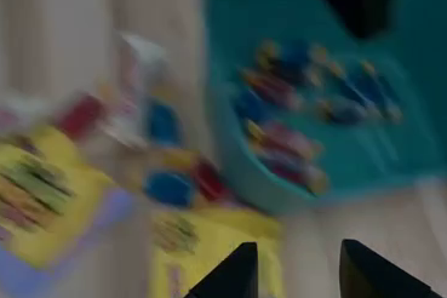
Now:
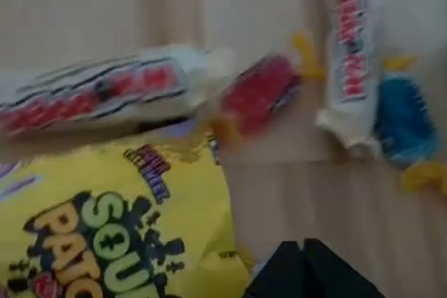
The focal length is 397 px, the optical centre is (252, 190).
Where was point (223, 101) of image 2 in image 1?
[55, 123]
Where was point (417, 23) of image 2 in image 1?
[187, 68]
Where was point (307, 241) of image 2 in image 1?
on the gripper
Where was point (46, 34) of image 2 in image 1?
out of view
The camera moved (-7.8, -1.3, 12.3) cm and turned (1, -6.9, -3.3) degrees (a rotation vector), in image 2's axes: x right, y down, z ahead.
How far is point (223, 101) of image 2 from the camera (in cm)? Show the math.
Match in image 1: (55, 123)
Lens distortion: small
With the camera's turn undone = (55, 123) rotated by (-1, 6.9, 3.3) degrees = (116, 124)
Parallax in x = 116 - 223 = -107 px
Pixels from centre = 116 - 252 = -136 px
Depth = (focal length * move right - pixels from centre * move ahead) / parallax = (397 * (-7.8) - (-136) * 12.3) / (-107) = (-3096.6 - (-1672.8)) / (-107) = -1423.8 / (-107) = 13.3 cm
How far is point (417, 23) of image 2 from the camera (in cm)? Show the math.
Match in image 1: (187, 68)
Lens distortion: small
With the camera's turn undone = (187, 68) rotated by (-1, 6.9, 3.3) degrees = (242, 75)
Parallax in x = 242 - 417 = -175 px
Pixels from centre = 242 - 252 = -10 px
Depth = (focal length * move right - pixels from centre * move ahead) / parallax = (397 * (-7.8) - (-10) * 12.3) / (-175) = (-3096.6 - (-123)) / (-175) = -2973.6 / (-175) = 17.0 cm
